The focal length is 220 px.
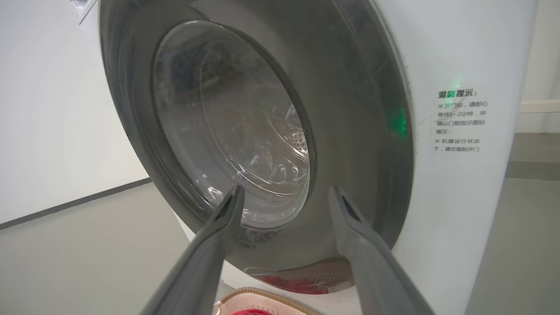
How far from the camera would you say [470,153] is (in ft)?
0.528

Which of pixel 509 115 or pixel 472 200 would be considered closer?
pixel 509 115

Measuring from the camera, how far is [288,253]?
0.316m

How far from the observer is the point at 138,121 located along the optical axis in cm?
37.2

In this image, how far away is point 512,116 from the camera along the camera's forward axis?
137 mm

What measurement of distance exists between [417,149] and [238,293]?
47.3cm

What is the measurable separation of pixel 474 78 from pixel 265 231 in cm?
29.8

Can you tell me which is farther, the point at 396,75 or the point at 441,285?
the point at 441,285

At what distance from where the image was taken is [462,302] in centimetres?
23.1

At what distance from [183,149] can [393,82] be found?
37.4 centimetres

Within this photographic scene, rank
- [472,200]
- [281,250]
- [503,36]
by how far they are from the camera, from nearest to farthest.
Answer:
[503,36] → [472,200] → [281,250]

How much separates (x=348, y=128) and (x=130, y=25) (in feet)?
0.954

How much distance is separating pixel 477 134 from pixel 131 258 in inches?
47.31

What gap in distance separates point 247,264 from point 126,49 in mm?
386

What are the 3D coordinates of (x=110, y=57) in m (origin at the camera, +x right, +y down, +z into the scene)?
(-0.245, -0.173, 0.302)

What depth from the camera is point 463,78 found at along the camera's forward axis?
142mm

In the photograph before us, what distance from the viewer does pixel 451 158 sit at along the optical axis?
169mm

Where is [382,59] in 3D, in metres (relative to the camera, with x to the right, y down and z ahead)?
(0.065, -0.073, 0.132)

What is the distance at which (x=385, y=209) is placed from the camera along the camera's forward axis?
0.181 metres

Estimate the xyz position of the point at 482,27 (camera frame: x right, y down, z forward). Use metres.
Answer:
(0.127, -0.092, 0.124)

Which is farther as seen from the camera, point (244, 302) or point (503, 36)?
point (244, 302)

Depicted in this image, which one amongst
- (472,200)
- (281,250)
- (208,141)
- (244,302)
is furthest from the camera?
(244,302)

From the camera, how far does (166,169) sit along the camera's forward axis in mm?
419
